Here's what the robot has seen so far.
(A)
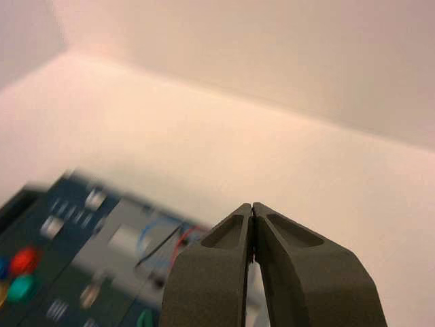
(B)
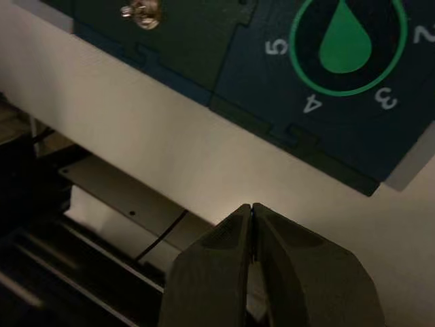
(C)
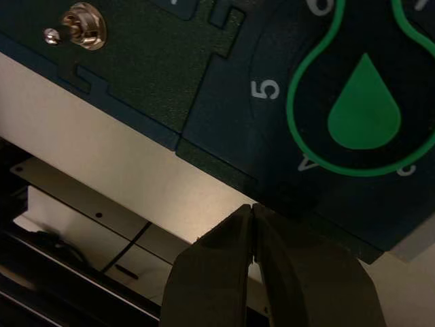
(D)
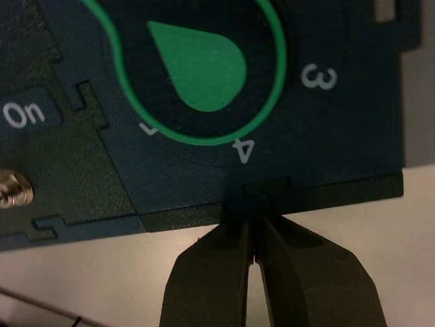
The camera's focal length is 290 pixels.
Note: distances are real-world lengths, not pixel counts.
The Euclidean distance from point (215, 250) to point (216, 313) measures 2.1 cm.
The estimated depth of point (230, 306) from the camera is 6.9 cm.
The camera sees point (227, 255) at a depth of 8.5 cm.
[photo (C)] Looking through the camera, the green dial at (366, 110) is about 7.7 cm away.
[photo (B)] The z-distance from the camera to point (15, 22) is 31.1 cm.
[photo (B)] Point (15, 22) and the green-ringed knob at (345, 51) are 34.4 cm apart.
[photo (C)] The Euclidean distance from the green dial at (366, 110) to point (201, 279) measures 6.3 cm.
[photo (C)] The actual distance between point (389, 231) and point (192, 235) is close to 19.4 cm.
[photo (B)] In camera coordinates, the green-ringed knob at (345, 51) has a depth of 10.6 cm.
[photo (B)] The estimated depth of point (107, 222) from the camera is 53.3 cm.
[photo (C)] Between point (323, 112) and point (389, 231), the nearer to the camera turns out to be point (323, 112).
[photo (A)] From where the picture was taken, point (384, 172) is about 52.6 cm away.
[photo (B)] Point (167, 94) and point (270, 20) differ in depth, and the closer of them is point (270, 20).
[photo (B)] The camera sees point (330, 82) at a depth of 11.3 cm.
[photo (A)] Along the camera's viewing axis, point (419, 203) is 47.7 cm out.
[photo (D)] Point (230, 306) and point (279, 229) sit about 4.2 cm from each other.
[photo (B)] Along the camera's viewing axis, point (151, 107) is 28.2 cm out.
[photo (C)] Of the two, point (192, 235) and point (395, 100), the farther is point (192, 235).
